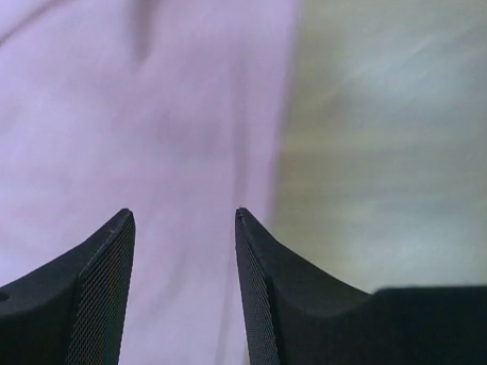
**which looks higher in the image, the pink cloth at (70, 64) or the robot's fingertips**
the pink cloth at (70, 64)

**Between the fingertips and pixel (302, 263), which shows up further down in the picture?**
pixel (302, 263)

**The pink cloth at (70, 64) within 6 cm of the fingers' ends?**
no

